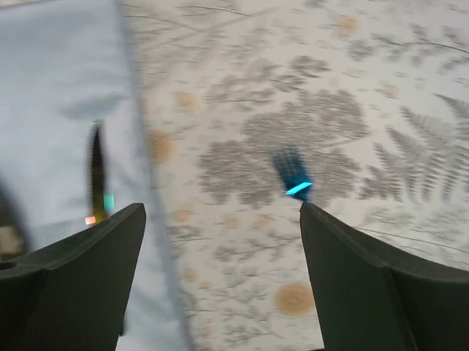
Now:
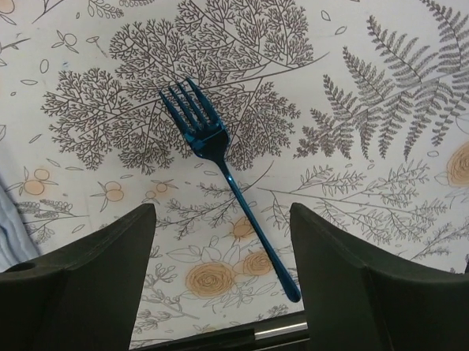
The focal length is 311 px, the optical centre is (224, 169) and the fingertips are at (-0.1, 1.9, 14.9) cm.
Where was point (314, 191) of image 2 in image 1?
[375, 226]
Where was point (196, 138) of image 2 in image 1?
[291, 184]
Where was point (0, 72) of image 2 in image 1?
[178, 142]
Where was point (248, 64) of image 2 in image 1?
[325, 136]
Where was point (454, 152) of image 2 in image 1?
out of view
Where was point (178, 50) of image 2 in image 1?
[281, 129]
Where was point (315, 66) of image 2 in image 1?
[369, 137]
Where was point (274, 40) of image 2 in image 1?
[341, 122]
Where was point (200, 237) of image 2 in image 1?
[288, 261]
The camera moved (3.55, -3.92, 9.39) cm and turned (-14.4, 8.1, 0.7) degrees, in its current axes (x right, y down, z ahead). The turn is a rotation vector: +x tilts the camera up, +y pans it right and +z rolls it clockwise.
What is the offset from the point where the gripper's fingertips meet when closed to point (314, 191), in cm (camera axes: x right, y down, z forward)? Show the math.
In image 1: (375, 226)
Lens distortion: small
Corrected for the turn = (375, 226) rotated by (14.4, -8.1, -0.7) degrees = (322, 145)
Disparity in y = 145 - 191 = -46 px
Pixels from centre = 145 - 169 = -24 px
Depth = (focal length · move down - pixels from centre · move ahead) / disparity = (311 · (-3.92) - (-24) · 9.39) / (-46) = (-1219.12 - (-225.36)) / (-46) = -993.76 / (-46) = 21.6 cm
Right of the camera = (x - centre x) · depth / focal length = (314 - 224) · 21.6 / 311 = 6.3 cm
Down from the camera = (y - centre y) · depth / focal length = (191 - 169) · 21.6 / 311 = 1.5 cm
From the fingertips = (right, down, depth) - fingertips = (6.3, 1.5, 21.6) - (-0.1, 1.9, 14.9) = (6.4, -0.4, 6.7) cm
If I closed now, would that point be between the fingertips? no
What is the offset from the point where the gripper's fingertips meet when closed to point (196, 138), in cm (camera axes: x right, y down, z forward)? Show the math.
In image 1: (291, 184)
Lens distortion: small
Corrected for the turn = (291, 184) rotated by (14.4, -8.1, -0.7) degrees = (246, 105)
Disparity in x = 246 - 196 = 50 px
Pixels from centre = 246 - 224 = 22 px
Depth = (focal length · move right - pixels from centre · move ahead) / disparity = (311 · 3.55 - 22 · 9.39) / 50 = (1104.05 - 206.58) / 50 = 897.47 / 50 = 17.9 cm
Right of the camera = (x - centre x) · depth / focal length = (196 - 224) · 17.9 / 311 = -1.6 cm
Down from the camera = (y - centre y) · depth / focal length = (138 - 169) · 17.9 / 311 = -1.8 cm
From the fingertips = (right, down, depth) - fingertips = (-1.6, -1.8, 17.9) - (-0.1, 1.9, 14.9) = (-1.5, -3.7, 3.0) cm
If I closed now, would that point be between the fingertips? no
